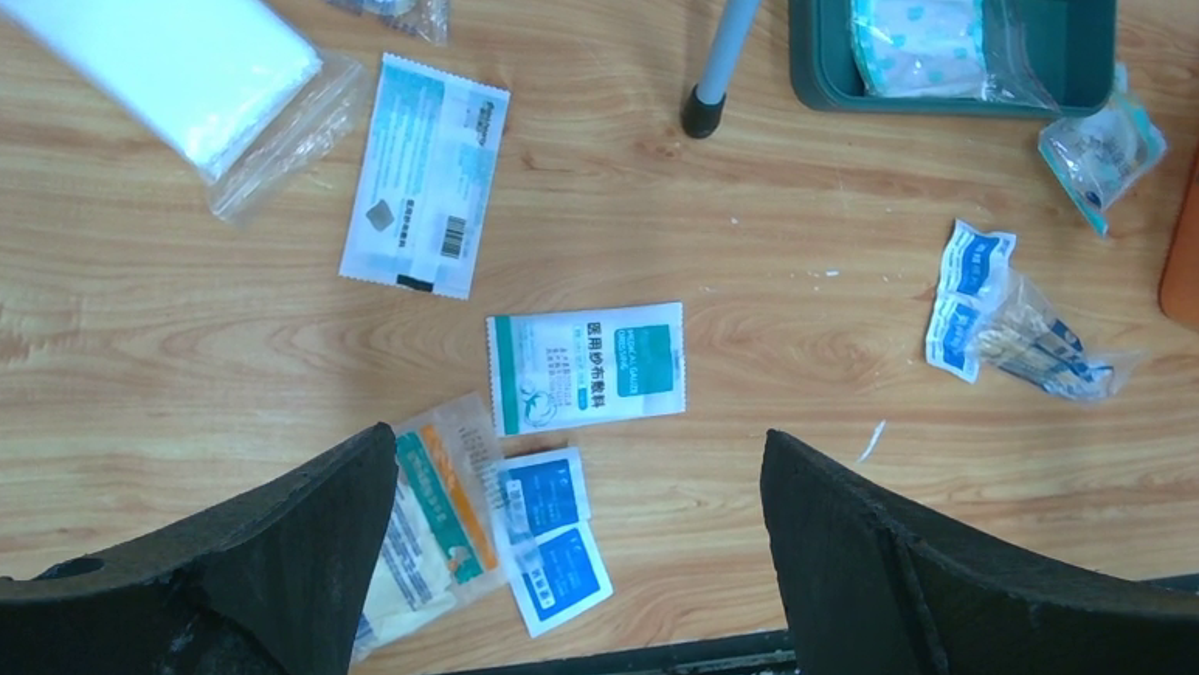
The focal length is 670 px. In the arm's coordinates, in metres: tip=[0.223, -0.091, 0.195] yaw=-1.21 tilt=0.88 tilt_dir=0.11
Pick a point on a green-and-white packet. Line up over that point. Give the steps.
Green-and-white packet: at (587, 368)
Spot straight below the gripper: (464, 383)
Offset right in the picture ≈ 0.063 m
Offset up in the picture ≈ 0.007 m
Picture right, in the arm's axes = (cos(yaw), sin(yaw)) = (cos(-1.21), sin(-1.21)) = (0.353, -0.936)
Picture up, in the arm's axes = (-sin(yaw), cos(yaw)) = (0.936, 0.353)
Move = offset right × picture right + offset up × picture up = 0.063 × (0.353, -0.936) + 0.007 × (0.936, 0.353) = (0.029, -0.056) m
Target = tip + move = (0.223, -0.091) + (0.029, -0.056) = (0.252, -0.147) m
Length of the move = √(0.029² + (-0.056)²) = 0.063 m
Lined up before the move (within 0.02 m)? 0.063 ≥ 0.02, so no
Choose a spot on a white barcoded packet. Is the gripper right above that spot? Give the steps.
White barcoded packet: at (428, 174)
Spot straight below the gripper: (464, 383)
Offset right in the picture ≈ -0.017 m
Offset up in the picture ≈ 0.098 m
Picture right, in the arm's axes = (cos(yaw), sin(yaw)) = (cos(-1.21), sin(-1.21)) = (0.353, -0.936)
Picture up, in the arm's axes = (-sin(yaw), cos(yaw)) = (0.936, 0.353)
Move = offset right × picture right + offset up × picture up = -0.017 × (0.353, -0.936) + 0.098 × (0.936, 0.353) = (0.086, 0.051) m
Target = tip + move = (0.223, -0.091) + (0.086, 0.051) = (0.309, -0.040) m
Length of the move = √(0.086² + 0.051²) = 0.100 m
Lined up (within 0.02 m)? 0.100 ≥ 0.02, so no
